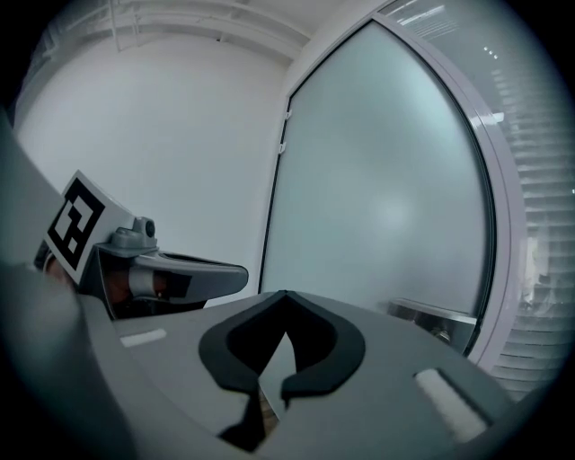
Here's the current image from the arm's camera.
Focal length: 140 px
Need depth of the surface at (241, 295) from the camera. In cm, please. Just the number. 82.7
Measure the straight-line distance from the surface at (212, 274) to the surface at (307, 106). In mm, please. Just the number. 974
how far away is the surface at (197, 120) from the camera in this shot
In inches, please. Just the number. 29.4
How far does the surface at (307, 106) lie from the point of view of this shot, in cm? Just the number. 66.1
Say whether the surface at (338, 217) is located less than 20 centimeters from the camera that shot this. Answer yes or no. no
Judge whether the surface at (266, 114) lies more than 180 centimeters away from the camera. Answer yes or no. no
